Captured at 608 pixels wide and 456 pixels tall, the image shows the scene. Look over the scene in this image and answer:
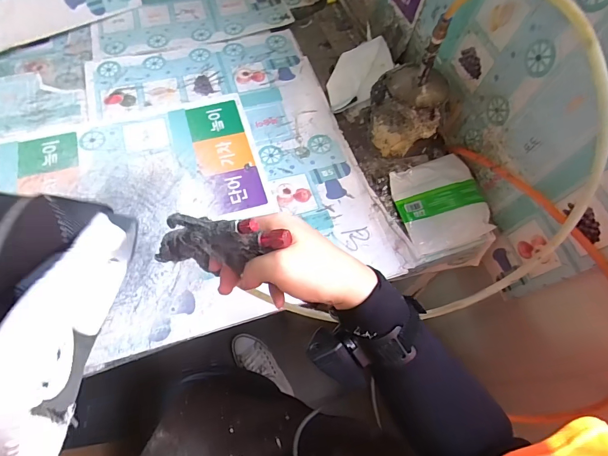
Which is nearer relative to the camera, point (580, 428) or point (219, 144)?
point (580, 428)

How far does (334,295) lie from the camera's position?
0.29m

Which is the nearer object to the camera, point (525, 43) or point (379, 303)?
point (379, 303)

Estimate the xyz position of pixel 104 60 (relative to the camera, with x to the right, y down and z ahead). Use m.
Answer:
(-0.367, -0.307, 0.652)

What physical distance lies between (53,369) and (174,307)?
0.16 m

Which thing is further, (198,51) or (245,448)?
(198,51)

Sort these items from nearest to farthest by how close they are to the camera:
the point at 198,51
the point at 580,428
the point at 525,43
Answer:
the point at 580,428
the point at 525,43
the point at 198,51

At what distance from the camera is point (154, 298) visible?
455 mm

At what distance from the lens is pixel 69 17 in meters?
0.67

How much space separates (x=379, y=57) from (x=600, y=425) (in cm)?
56.9

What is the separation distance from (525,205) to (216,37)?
61.8cm

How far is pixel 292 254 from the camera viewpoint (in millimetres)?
291

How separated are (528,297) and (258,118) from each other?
512mm

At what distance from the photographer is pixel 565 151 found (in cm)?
41.5

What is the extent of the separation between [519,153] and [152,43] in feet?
2.19

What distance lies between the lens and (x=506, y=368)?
66.5 cm

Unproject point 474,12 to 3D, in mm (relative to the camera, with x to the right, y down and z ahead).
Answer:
(229, -291, 491)

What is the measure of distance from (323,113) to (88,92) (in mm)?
407

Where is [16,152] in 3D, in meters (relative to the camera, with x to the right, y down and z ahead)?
(-0.450, -0.118, 0.551)

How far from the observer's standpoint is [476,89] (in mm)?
524

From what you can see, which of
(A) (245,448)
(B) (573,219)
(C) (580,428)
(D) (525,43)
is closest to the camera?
(C) (580,428)

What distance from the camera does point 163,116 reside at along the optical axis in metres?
0.60

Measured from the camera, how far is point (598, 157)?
305mm
